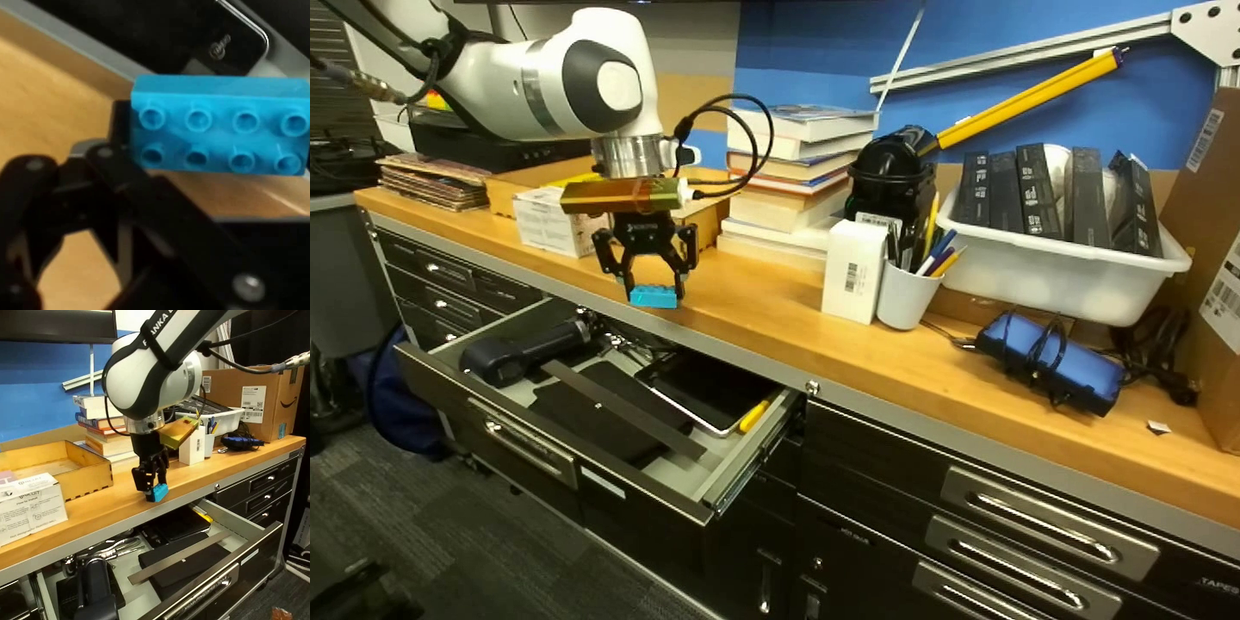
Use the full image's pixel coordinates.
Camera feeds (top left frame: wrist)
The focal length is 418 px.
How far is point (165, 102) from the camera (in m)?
0.149
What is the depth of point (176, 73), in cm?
33.6
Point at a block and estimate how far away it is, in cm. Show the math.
Position in the image: (224, 142)
Endpoints: (221, 172), (225, 76)
Size in pixels = sqrt((225 - 221)^2 + (172 - 76)^2) = 96 px
Actual size ≈ 3.6 cm
Distance from the camera = focal length * actual size / size in pixels = 418 * 3.6 / 96 = 15.7 cm
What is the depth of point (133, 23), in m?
0.326
